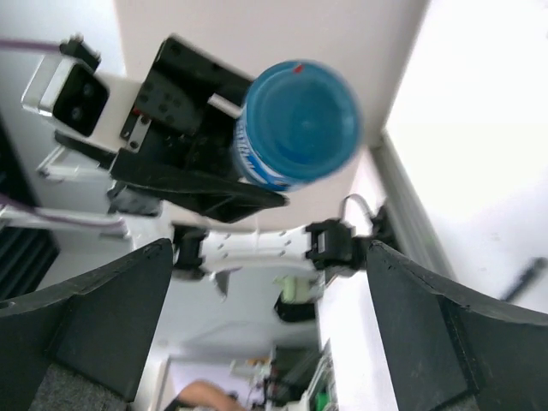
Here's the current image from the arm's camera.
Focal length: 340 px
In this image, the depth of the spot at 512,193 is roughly 0.33 metres.
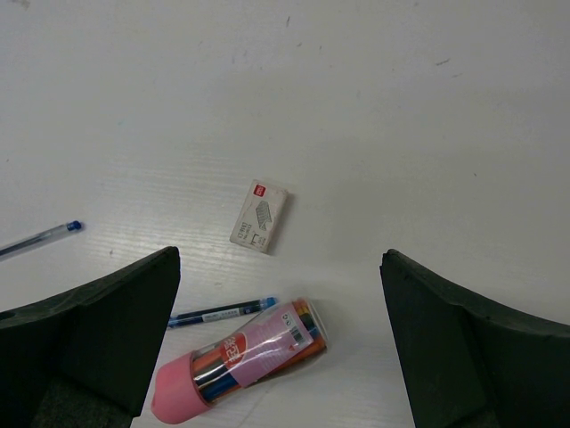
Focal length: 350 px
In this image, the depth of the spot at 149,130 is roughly 0.32 metres.
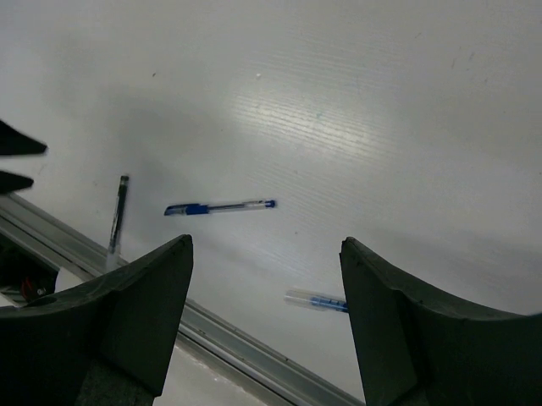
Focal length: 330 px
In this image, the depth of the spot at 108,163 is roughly 0.45 metres.
